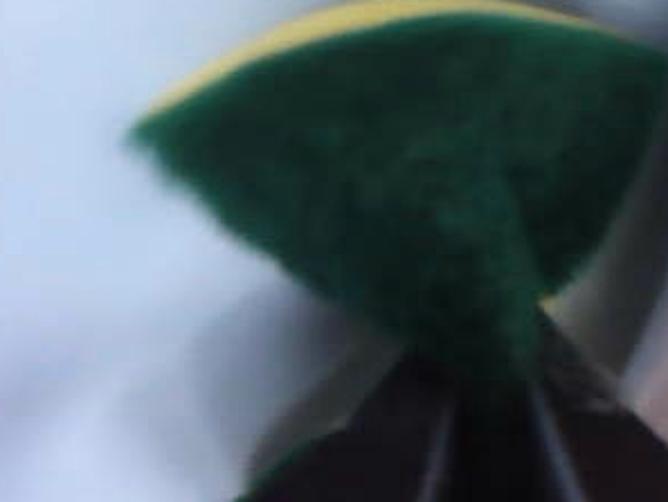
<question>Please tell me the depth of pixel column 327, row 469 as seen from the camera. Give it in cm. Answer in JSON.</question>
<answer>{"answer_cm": 9.3}</answer>
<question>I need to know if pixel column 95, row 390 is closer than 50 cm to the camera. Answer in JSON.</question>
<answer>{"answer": true}</answer>
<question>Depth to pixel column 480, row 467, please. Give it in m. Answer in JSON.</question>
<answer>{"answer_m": 0.122}</answer>
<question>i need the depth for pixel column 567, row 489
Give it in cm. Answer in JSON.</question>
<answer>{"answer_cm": 8.7}</answer>
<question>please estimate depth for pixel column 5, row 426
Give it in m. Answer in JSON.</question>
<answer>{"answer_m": 0.253}</answer>
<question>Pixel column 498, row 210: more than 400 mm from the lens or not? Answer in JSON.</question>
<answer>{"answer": false}</answer>
